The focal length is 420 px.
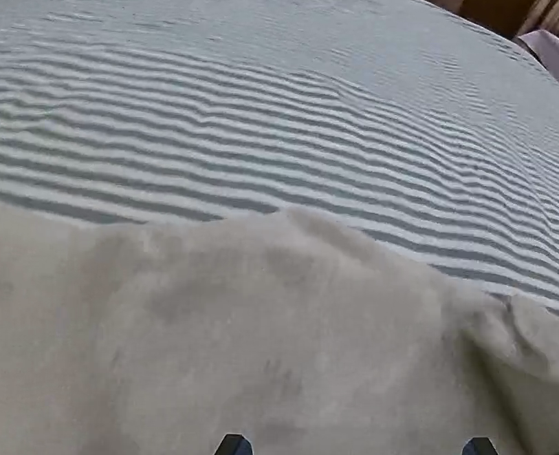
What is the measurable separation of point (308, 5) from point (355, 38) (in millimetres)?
129

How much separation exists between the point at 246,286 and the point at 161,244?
0.145 feet

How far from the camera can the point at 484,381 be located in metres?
0.198

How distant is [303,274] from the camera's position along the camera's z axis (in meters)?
0.211

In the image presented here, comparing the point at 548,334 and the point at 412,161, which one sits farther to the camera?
the point at 412,161

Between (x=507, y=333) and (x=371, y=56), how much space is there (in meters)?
0.421

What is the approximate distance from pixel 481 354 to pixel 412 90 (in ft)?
1.189

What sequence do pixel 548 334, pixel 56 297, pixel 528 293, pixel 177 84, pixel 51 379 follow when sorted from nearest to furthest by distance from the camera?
pixel 51 379 → pixel 56 297 → pixel 548 334 → pixel 528 293 → pixel 177 84

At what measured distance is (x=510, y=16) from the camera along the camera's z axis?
105.10 inches

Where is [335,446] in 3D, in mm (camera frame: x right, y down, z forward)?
(22, 92, 160)

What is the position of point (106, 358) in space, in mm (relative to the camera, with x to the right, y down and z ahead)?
(-71, 47, 152)

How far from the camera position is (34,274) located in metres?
0.171

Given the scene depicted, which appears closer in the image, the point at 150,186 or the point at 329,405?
the point at 329,405

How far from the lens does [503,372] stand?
0.630 feet

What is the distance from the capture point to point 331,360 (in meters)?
0.189

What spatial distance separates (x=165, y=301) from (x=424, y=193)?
0.749 ft

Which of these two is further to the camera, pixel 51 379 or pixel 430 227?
pixel 430 227

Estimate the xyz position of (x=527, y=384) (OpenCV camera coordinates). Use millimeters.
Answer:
(131, 79, 183)

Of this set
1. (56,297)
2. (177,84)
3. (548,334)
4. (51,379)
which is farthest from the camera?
(177,84)

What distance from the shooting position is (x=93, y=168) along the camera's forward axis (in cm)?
24.6

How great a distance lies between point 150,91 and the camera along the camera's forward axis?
1.064 ft

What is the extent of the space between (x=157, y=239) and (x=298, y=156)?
0.145 m

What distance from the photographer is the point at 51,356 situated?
14.9 centimetres
